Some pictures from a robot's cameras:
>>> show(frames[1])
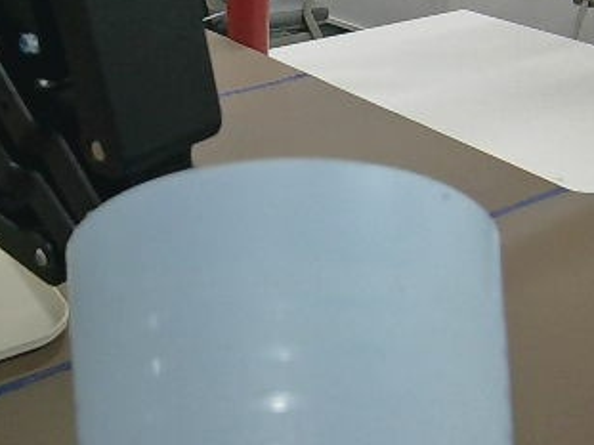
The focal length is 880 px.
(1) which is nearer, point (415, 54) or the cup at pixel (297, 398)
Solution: The cup at pixel (297, 398)
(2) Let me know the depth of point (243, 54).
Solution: 48.8 in
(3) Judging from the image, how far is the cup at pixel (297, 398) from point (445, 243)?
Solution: 1.5 in
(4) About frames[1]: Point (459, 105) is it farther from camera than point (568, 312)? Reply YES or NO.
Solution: YES
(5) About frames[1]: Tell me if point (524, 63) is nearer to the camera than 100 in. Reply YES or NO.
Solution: YES
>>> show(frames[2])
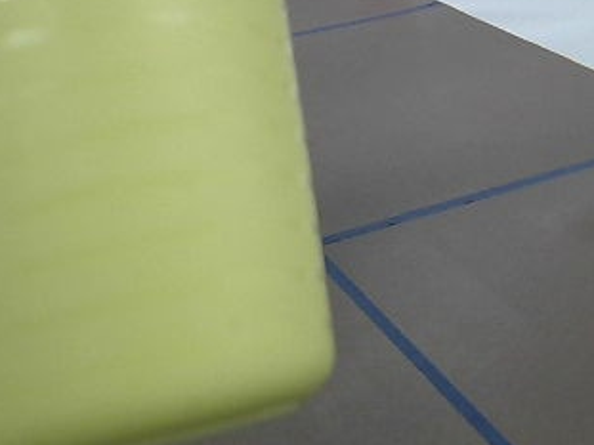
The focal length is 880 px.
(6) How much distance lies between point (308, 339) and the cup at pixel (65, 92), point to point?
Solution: 2.1 in
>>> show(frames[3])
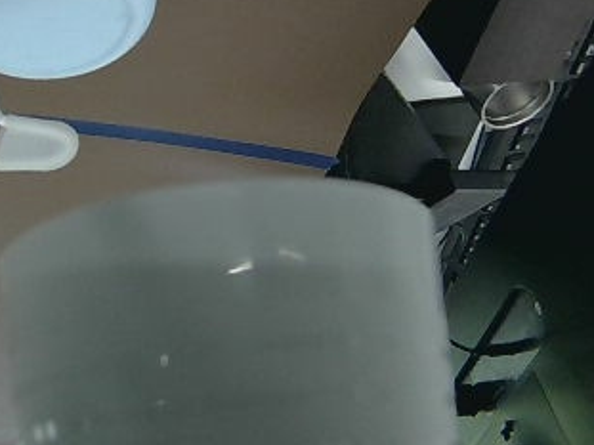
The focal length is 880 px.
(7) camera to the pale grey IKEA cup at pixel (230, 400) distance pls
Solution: 4.2 in
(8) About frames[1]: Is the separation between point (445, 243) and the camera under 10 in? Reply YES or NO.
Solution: YES
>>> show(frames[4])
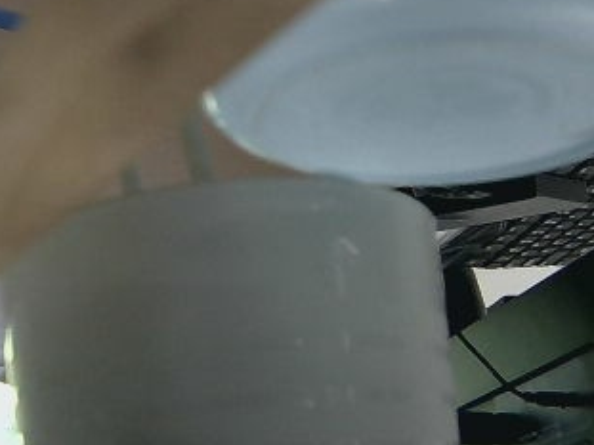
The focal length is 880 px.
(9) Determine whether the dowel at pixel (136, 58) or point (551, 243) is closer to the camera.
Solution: The dowel at pixel (136, 58)
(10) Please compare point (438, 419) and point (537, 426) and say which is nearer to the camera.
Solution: Point (438, 419)
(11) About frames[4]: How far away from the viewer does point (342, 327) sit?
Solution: 4.3 in
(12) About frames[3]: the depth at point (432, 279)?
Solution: 5.2 in
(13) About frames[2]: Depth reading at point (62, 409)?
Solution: 5.0 in
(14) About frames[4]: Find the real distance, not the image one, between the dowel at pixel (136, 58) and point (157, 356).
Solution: 2.2 in
